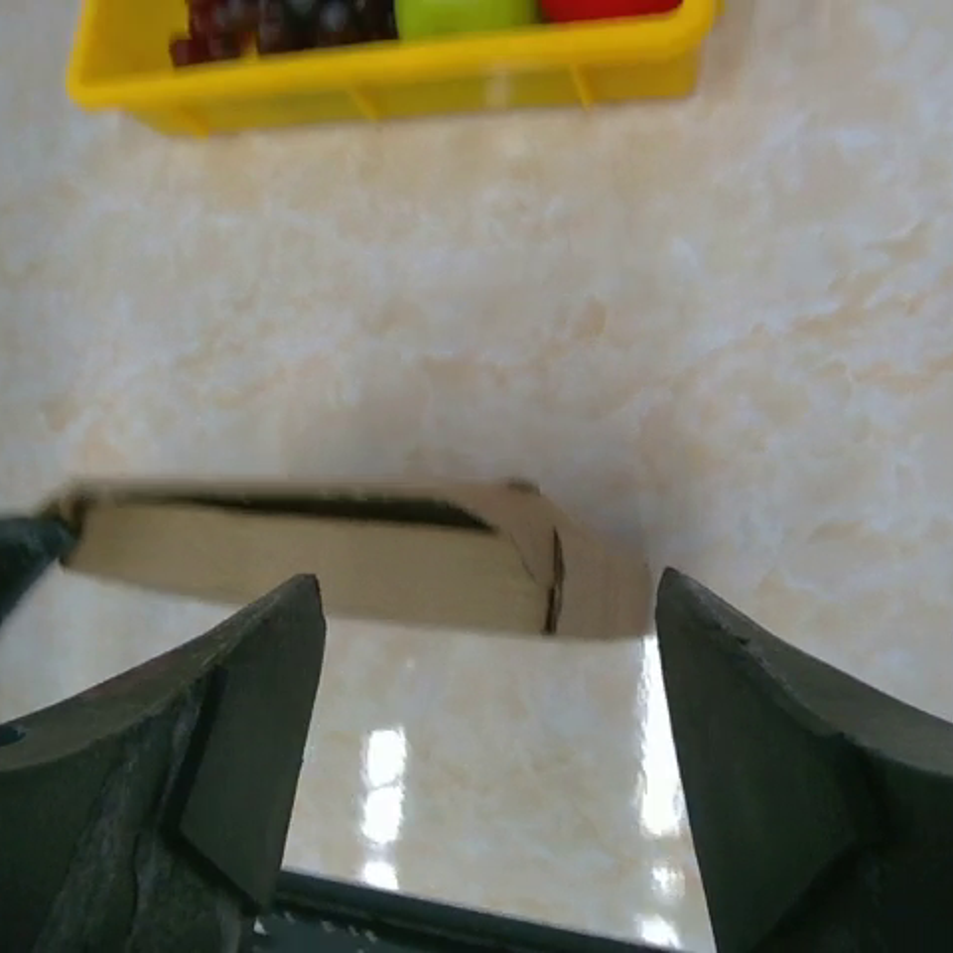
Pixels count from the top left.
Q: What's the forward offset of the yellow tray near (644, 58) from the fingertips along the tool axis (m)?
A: About 0.274m.
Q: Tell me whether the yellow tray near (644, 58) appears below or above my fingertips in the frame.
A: The yellow tray near (644, 58) appears above the fingertips in the frame.
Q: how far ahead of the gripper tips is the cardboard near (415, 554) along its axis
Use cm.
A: Roughly 5.3cm.
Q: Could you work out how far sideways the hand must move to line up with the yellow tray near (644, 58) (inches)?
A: Roughly 2.5in to the right.
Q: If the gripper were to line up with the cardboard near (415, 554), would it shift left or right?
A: Going by the photo, left.
